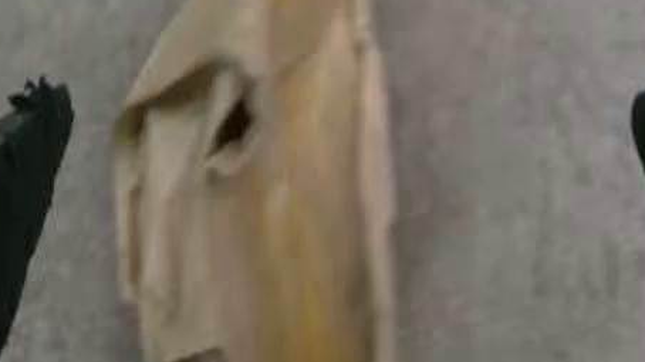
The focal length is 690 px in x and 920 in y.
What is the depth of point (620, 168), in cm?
20.4
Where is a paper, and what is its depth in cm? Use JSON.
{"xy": [284, 195], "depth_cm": 15.9}
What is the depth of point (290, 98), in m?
0.17
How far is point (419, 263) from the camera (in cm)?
19.9
